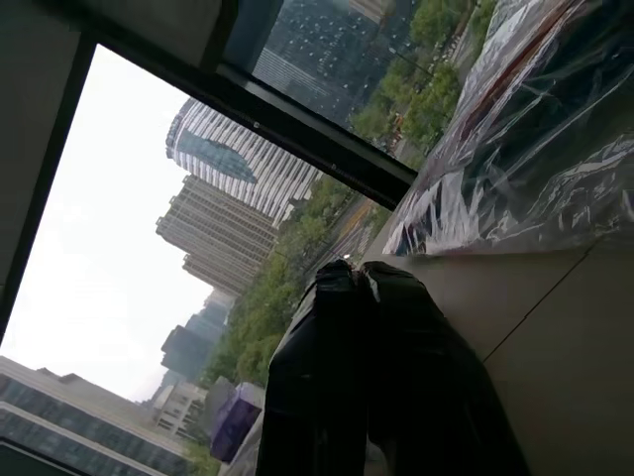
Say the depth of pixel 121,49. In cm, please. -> About 88.9 centimetres.
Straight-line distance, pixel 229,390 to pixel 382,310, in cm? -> I'd say 72.5 centimetres.
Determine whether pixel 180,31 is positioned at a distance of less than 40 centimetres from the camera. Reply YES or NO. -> NO
